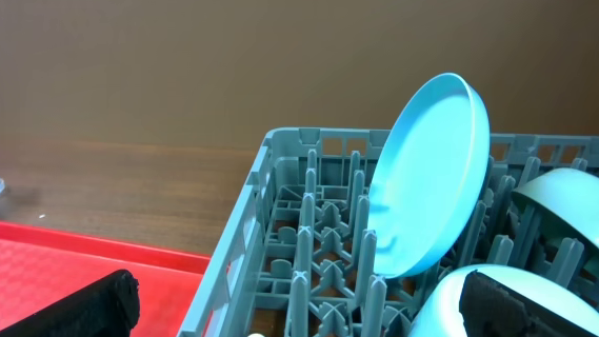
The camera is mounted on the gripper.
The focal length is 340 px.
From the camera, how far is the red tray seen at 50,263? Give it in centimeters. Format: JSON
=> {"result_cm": 37.1}
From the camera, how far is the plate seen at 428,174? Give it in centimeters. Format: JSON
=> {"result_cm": 32.5}
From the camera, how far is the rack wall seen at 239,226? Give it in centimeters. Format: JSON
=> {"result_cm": 27.7}
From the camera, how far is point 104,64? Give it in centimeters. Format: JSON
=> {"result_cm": 61.7}
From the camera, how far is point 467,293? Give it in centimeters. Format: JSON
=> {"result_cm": 9.3}
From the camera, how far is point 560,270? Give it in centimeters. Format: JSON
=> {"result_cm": 27.4}
